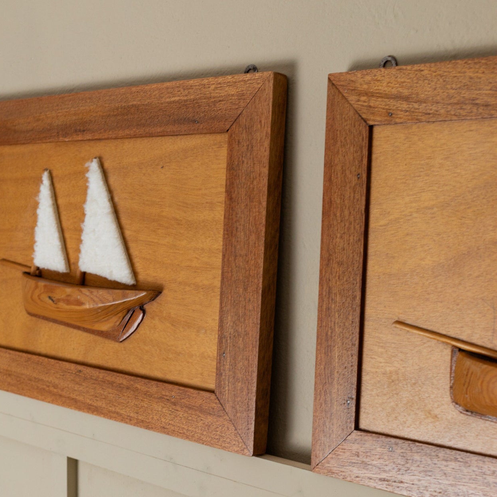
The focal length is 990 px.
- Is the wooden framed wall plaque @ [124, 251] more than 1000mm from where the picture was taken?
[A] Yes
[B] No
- B
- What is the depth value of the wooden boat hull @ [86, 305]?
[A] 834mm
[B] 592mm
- A
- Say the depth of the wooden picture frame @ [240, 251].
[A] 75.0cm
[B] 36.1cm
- A
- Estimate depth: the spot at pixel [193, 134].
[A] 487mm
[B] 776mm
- B
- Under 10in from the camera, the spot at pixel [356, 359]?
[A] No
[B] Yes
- A
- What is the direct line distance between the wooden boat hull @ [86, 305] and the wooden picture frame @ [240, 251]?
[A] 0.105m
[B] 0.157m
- B
